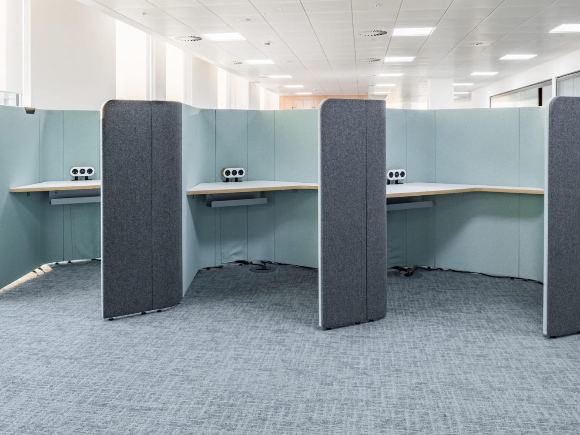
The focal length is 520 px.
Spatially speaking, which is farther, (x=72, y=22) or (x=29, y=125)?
(x=72, y=22)

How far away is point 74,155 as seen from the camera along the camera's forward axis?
4.46 meters

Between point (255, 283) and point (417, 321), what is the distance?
53.7 inches

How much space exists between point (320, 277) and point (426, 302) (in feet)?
3.10

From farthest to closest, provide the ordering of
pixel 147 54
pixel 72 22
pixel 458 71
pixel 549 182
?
pixel 458 71 → pixel 147 54 → pixel 72 22 → pixel 549 182

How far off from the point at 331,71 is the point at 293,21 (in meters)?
5.36

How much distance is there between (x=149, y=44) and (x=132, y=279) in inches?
234

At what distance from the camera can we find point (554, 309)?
2715 mm

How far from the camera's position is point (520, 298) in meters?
3.49

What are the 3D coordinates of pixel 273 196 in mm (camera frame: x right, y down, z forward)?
(-136, -179, 4407)

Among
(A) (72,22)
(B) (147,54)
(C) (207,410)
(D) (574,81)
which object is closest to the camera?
(C) (207,410)

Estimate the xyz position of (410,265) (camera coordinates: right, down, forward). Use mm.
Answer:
(1011, 401, 4364)

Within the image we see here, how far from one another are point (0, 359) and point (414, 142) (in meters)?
3.22

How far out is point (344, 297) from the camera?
9.66ft

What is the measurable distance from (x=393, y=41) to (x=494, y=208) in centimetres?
508

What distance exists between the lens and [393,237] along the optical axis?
4295 mm

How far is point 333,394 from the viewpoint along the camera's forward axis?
83.3 inches

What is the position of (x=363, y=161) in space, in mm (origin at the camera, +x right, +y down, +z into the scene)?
(417, -316, 2939)

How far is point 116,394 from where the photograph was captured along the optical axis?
2.12 meters

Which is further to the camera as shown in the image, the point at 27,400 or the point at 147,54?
the point at 147,54

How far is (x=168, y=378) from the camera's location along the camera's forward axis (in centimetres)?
228

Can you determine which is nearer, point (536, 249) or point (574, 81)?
point (536, 249)

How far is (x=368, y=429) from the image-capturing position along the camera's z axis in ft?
6.06
